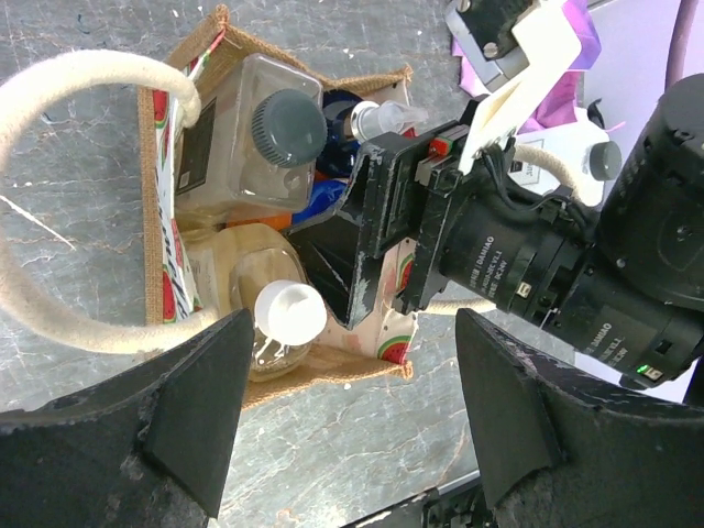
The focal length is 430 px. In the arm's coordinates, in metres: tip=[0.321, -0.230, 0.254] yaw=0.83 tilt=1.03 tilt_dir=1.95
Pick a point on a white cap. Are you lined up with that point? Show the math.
White cap: pixel (289, 307)
Spot straight below the gripper: (272, 304)
Offset right in the image ~ 0.006 m
Offset up in the image ~ -0.001 m
Image right, in the arm's axes = (cos(yaw), sin(yaw)) = (cos(0.83), sin(0.83)) = (0.675, 0.738)
Image up, in the arm's axes = (-sin(yaw), cos(yaw)) = (-0.738, 0.675)
Move = offset right * image right + offset up * image up = 0.006 * (0.675, 0.738) + (-0.001) * (-0.738, 0.675) = (0.005, 0.004) m
Goal = tip + move = (0.321, -0.230) + (0.005, 0.004) = (0.326, -0.226) m
Length of the move = sqrt(0.005**2 + 0.004**2) = 0.006 m
Lined up (within 0.02 m)? 0.006 < 0.02, so yes
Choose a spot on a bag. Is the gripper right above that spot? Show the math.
Bag: pixel (341, 358)
Spot straight below the gripper: (272, 304)
Offset right in the image ~ 0.087 m
Offset up in the image ~ -0.049 m
Image right, in the arm's axes = (cos(yaw), sin(yaw)) = (cos(0.83), sin(0.83)) = (0.675, 0.738)
Image up, in the arm's axes = (-sin(yaw), cos(yaw)) = (-0.738, 0.675)
Move = offset right * image right + offset up * image up = 0.087 * (0.675, 0.738) + (-0.049) * (-0.738, 0.675) = (0.095, 0.031) m
Goal = tip + move = (0.321, -0.230) + (0.095, 0.031) = (0.416, -0.199) m
Length of the move = sqrt(0.095**2 + 0.031**2) = 0.100 m
Lined up (within 0.02 m)? 0.100 >= 0.02, so no
